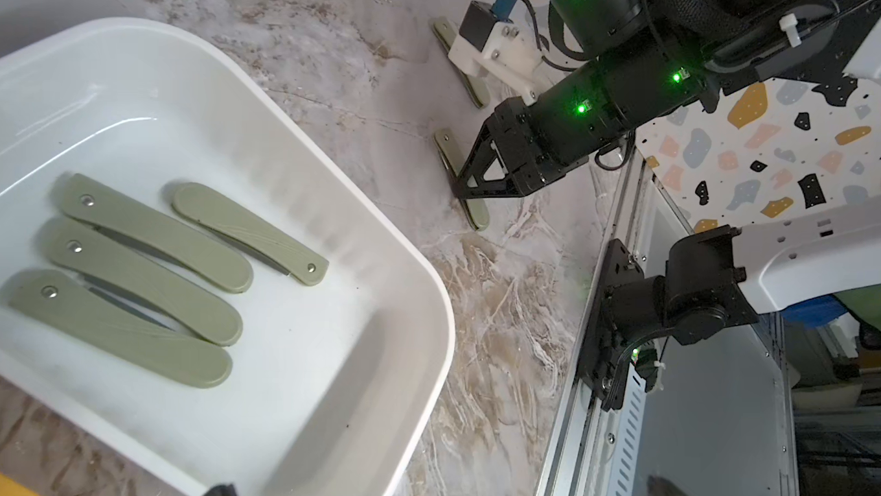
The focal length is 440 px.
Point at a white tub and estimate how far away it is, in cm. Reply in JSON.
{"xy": [122, 101], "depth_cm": 23.3}
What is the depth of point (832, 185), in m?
0.623
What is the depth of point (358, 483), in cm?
23.4
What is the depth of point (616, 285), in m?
0.512
